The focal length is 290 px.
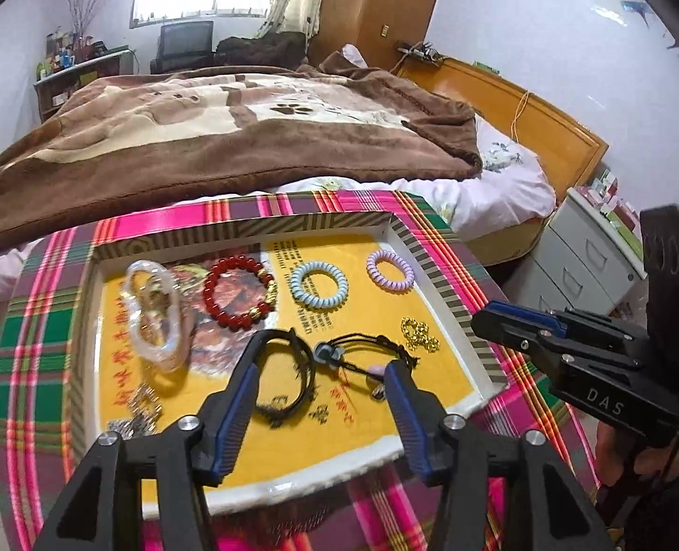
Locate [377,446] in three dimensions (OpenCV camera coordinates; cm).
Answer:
(2.9, 12.2, 18.1)

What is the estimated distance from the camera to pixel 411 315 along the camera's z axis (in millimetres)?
272

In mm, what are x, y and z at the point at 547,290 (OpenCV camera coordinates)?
(767, 43, 865)

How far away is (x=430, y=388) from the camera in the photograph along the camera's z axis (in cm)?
22.2

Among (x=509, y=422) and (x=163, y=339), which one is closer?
(x=163, y=339)

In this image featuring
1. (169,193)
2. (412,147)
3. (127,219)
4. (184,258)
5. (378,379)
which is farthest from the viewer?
(412,147)

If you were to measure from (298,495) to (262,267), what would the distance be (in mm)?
190

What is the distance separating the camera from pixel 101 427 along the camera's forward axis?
132 mm

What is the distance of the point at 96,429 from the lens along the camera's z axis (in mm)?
129

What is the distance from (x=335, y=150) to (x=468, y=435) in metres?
0.673

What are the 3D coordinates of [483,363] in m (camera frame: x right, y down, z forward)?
(0.131, 0.077, 0.228)

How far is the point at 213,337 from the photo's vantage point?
208mm

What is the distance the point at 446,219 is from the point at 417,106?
864mm

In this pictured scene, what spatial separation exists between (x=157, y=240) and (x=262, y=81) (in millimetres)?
1345

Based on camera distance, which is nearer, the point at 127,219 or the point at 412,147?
the point at 127,219

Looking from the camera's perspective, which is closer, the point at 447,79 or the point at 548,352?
the point at 548,352

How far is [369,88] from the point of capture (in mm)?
1268

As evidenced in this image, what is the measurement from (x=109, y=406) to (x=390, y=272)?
0.293 m

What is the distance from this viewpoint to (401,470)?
0.172m

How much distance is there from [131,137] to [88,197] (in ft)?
0.845

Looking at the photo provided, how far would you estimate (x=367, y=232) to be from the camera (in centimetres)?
33.3

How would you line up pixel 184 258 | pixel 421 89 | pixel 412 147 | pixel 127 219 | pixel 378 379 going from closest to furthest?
pixel 378 379, pixel 184 258, pixel 127 219, pixel 412 147, pixel 421 89

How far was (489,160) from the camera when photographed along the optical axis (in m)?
0.903
